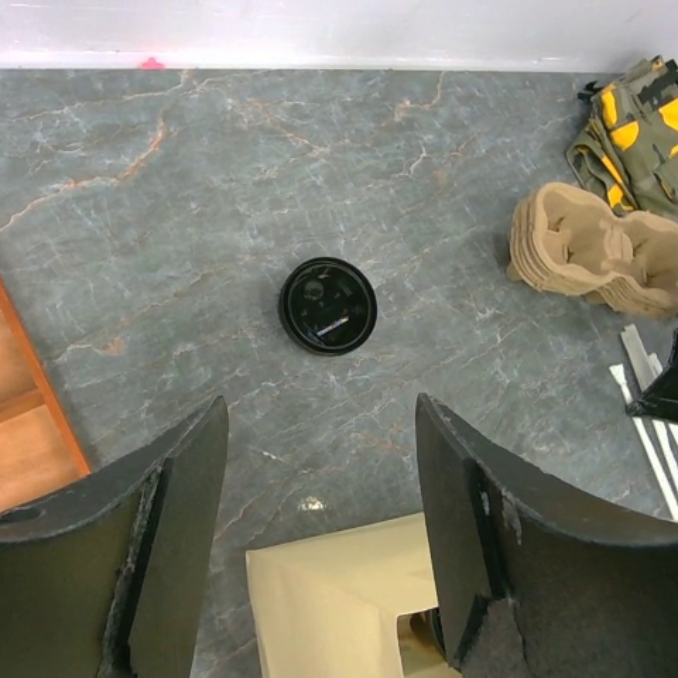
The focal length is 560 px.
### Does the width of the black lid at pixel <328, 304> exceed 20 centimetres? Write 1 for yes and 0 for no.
0

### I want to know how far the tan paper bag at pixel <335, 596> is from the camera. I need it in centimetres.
25.8 centimetres

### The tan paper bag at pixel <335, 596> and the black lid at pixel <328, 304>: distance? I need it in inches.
11.7 inches

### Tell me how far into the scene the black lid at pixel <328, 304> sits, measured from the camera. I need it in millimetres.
513 millimetres

